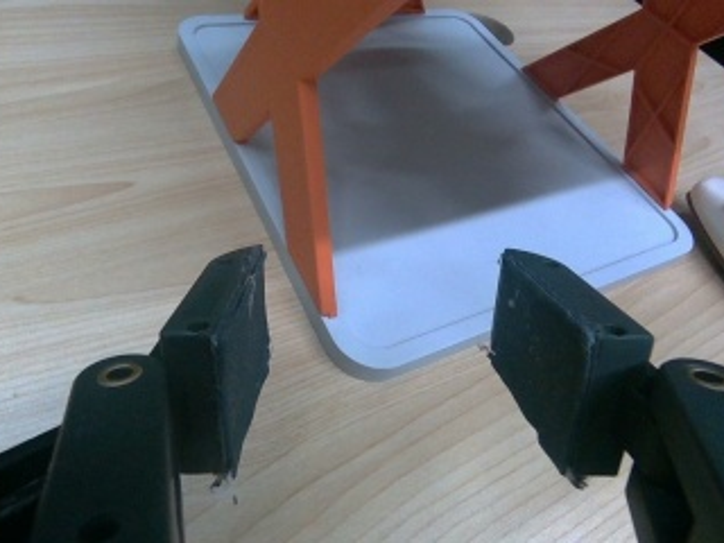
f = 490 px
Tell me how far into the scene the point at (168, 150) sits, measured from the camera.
25.0 cm
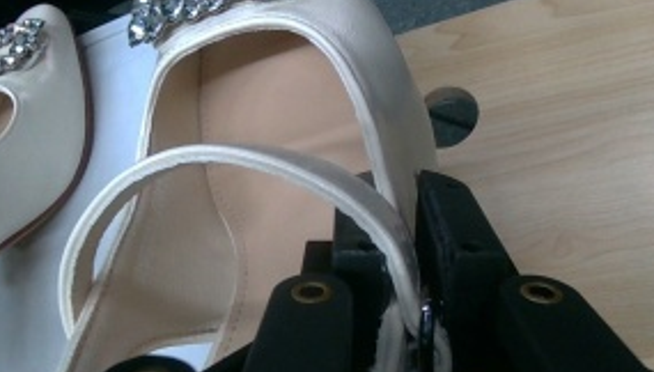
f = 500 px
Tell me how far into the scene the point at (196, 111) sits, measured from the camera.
17.6 cm
